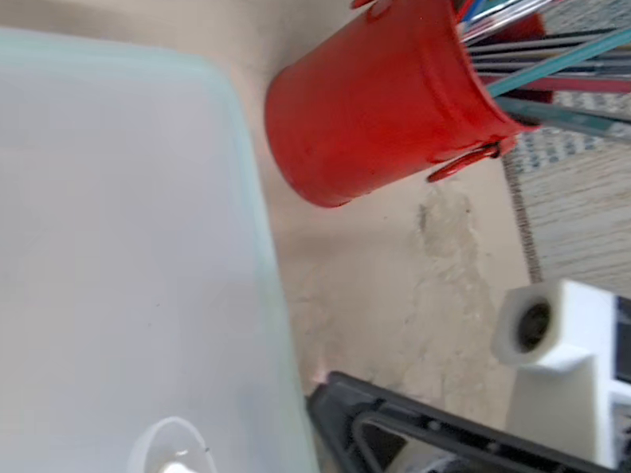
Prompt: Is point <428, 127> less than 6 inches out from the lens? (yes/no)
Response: no

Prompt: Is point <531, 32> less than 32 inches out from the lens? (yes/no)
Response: yes

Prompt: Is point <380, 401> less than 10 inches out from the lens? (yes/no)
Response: yes

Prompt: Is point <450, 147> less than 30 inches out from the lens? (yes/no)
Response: yes

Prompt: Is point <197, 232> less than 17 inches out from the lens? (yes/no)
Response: yes

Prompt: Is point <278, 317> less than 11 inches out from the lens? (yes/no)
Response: yes

